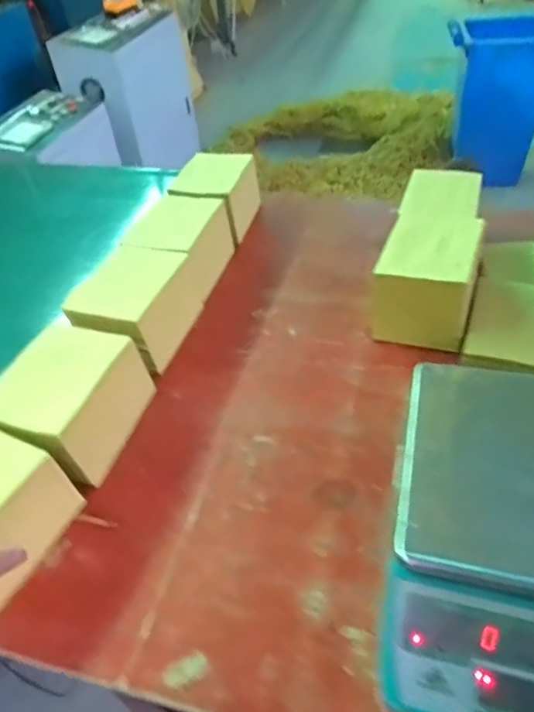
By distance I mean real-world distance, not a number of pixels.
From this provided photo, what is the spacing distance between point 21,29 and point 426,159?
190.8 cm

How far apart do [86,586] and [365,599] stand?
0.278 metres

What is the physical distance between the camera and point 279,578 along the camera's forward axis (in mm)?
515

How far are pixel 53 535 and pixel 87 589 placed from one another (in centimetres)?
7.8

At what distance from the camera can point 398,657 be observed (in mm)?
407

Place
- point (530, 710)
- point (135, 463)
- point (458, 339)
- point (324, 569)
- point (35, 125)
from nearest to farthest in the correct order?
1. point (530, 710)
2. point (324, 569)
3. point (135, 463)
4. point (458, 339)
5. point (35, 125)

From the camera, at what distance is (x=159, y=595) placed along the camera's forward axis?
0.514 meters

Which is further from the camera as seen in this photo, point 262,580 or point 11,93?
point 11,93

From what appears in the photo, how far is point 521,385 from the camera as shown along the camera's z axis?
1.707 feet

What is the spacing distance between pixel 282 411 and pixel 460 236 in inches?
12.88

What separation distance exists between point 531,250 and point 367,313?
276 mm

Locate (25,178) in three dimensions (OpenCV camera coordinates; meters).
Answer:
(-0.627, -0.462, 1.357)

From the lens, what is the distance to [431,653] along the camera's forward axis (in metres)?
0.406

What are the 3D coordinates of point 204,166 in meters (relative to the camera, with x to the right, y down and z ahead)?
(-0.113, -0.345, 0.948)

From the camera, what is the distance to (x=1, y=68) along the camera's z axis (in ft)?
7.032

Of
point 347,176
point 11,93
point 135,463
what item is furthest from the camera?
point 347,176

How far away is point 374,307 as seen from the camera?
0.745 metres

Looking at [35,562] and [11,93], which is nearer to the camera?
[35,562]

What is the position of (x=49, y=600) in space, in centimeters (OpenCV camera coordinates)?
(-21.5, 24.2, 51.8)

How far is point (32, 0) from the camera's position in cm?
222.5

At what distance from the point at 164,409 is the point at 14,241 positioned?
0.688m

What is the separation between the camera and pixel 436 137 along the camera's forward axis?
2501 millimetres

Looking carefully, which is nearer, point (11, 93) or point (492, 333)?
point (492, 333)
